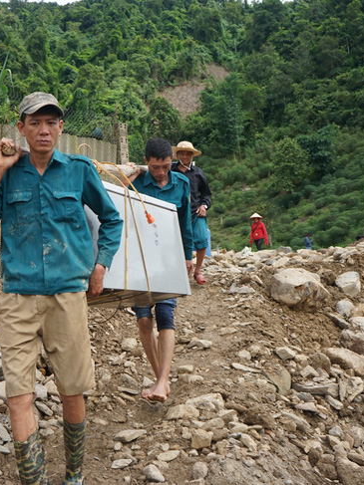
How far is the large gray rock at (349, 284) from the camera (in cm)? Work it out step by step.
Endpoints: (335, 283), (360, 283)
Actual size ≈ 28.4 cm
Size in the image = 360 - 335 = 25 px
Focal length ≈ 530 px
Depth = focal length · actual size / size in the image = 530 · 28.4 / 25 = 602.1 cm
